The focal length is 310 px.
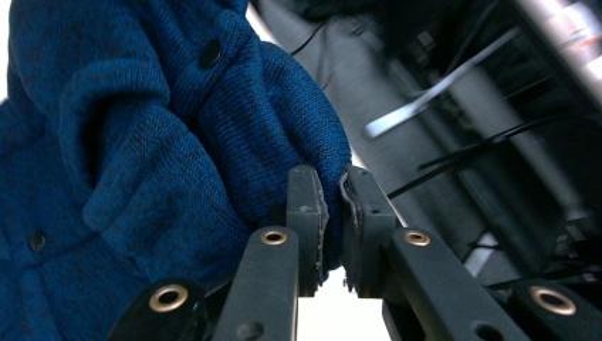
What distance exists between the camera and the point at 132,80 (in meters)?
0.087

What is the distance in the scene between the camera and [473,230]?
150.7 centimetres

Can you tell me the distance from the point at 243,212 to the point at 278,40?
1.479m

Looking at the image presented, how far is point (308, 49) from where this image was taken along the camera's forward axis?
1496 mm

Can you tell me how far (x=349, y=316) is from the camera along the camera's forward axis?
320mm

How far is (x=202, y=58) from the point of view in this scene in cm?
9.3

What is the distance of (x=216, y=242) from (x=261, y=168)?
0.081 ft

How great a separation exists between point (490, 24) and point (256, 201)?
1.865m

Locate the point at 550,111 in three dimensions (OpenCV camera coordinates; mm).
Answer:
(1181, -277, 1447)

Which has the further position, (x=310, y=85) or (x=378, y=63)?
(x=378, y=63)

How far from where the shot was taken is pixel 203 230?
0.088 meters

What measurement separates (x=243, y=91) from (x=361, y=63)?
1687mm

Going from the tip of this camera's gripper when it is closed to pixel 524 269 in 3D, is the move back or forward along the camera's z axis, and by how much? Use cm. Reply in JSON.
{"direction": "forward", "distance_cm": 77.1}

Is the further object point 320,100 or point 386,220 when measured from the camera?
point 320,100

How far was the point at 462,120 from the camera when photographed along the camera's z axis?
1.779 metres

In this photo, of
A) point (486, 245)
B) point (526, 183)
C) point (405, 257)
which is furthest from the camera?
point (486, 245)

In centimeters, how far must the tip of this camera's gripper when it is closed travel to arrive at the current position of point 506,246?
100.8

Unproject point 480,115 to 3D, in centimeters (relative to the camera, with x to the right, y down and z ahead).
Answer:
(84.4, -25.5, 143.8)

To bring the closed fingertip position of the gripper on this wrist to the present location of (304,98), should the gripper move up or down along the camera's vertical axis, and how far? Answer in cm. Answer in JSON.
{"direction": "up", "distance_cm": 2.9}

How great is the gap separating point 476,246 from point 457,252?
108mm

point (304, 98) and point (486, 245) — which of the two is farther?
point (486, 245)

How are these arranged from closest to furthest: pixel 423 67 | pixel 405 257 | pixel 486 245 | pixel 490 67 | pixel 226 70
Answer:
pixel 405 257, pixel 226 70, pixel 486 245, pixel 490 67, pixel 423 67

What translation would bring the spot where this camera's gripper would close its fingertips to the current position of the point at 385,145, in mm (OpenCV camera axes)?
(394, -123, 1351)

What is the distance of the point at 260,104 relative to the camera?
91 mm

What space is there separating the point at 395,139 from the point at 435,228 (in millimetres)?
452

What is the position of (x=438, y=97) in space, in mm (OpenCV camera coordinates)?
(771, -409, 1724)

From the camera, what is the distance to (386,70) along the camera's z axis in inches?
68.22
